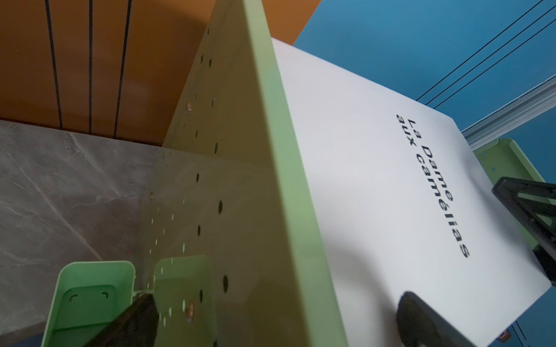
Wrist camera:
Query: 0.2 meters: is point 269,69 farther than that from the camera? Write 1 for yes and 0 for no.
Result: 0
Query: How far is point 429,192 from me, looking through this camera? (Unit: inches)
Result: In camera coordinates, point 429,192 has a depth of 6.7 inches.
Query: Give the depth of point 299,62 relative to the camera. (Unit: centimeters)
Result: The z-distance from the camera to point 299,62 is 15.3 centimeters.
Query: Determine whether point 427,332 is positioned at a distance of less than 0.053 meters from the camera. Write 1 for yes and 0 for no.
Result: 0
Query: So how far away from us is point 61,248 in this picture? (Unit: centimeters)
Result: The z-distance from the camera to point 61,248 is 32.0 centimeters.
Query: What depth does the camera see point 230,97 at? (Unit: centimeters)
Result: In this image, the depth of point 230,97 is roughly 11.7 centimeters.
